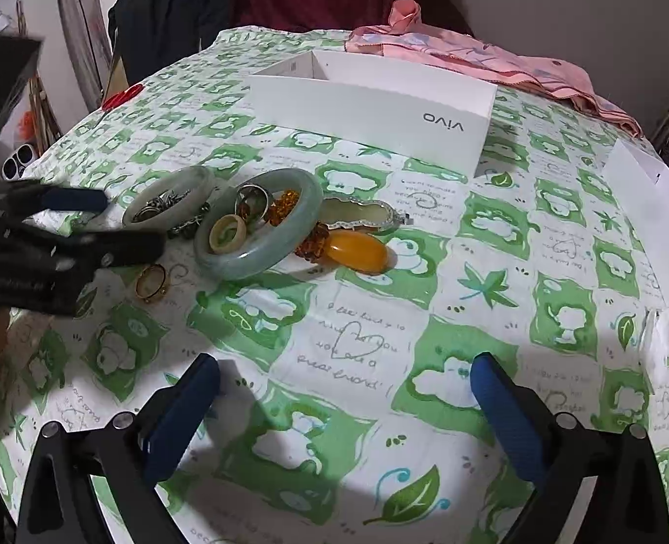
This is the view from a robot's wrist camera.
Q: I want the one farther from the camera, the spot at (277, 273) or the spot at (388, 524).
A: the spot at (277, 273)
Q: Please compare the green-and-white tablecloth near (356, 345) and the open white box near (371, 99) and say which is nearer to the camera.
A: the green-and-white tablecloth
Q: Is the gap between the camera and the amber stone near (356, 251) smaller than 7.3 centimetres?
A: no
